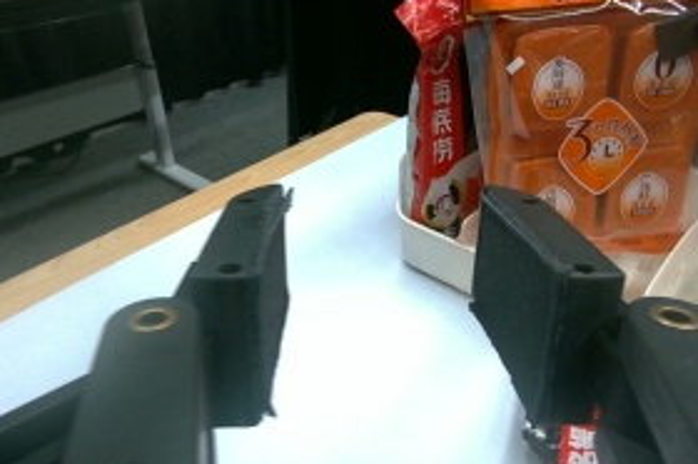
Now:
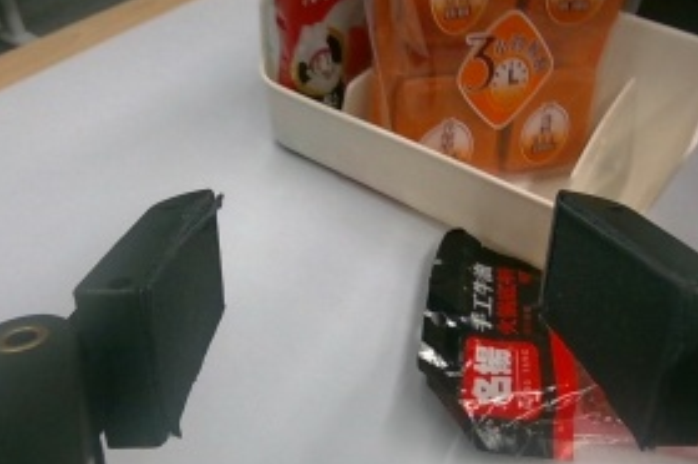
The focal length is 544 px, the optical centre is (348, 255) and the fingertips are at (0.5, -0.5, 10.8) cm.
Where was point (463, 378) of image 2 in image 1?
[560, 451]
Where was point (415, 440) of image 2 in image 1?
out of view
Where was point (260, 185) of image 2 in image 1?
[391, 295]
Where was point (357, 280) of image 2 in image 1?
[475, 372]
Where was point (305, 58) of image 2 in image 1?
[432, 201]
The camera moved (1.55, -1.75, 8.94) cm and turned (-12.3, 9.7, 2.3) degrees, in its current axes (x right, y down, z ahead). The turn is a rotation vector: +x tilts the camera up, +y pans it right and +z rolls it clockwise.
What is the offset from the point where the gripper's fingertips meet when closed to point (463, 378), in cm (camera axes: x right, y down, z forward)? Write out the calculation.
Match in image 1: (560, 451)
Lens distortion: small
Corrected for the turn = (560, 451) rotated by (12.3, -9.7, -2.3) degrees = (457, 314)
Disparity in y = 314 - 378 = -64 px
Pixels from centre = 314 - 255 = 59 px
Depth = (focal length * move down - pixels from centre * move ahead) / disparity = (544 * (-1.75) - 59 * 8.94) / (-64) = (-952 - 527.46) / (-64) = -1479.46 / (-64) = 23.1 cm
Right of the camera = (x - centre x) * depth / focal length = (463 - 348) * 23.1 / 544 = 4.9 cm
Down from the camera = (y - centre y) * depth / focal length = (378 - 255) * 23.1 / 544 = 5.2 cm
Offset = (right, down, depth) - fingertips = (4.9, 5.2, 23.1) - (0.5, -0.5, 10.8) = (4.4, 5.7, 12.3) cm
Would closing now pinch that exact spot? no
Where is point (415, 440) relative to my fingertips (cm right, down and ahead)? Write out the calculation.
Match in image 1: out of view, so can't triangulate
Depth ≈ 22.6 cm
Right of the camera = (x - centre x) * depth / focal length = (415 - 348) * 22.6 / 544 = 2.8 cm
Down from the camera = (y - centre y) * depth / focal length = (440 - 255) * 22.6 / 544 = 7.7 cm
Offset = (right, down, depth) - fingertips = (2.8, 7.7, 22.6) - (0.5, -0.5, 10.8) = (2.3, 8.2, 11.8) cm
Would closing now pinch that exact spot? no
